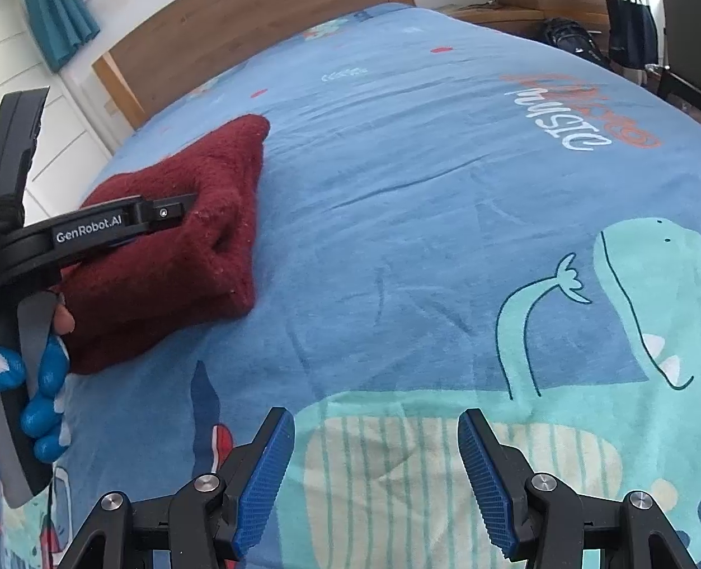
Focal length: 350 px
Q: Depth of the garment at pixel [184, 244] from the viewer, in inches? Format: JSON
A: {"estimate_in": 7.0}
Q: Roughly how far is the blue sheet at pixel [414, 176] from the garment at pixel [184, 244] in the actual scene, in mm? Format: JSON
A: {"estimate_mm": 170}
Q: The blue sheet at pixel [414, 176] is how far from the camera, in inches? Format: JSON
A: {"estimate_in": 10.1}
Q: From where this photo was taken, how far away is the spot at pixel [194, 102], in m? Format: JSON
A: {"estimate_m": 1.084}
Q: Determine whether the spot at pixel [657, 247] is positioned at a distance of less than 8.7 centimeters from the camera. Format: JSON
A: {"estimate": false}
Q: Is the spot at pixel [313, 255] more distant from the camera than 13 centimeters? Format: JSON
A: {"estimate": true}
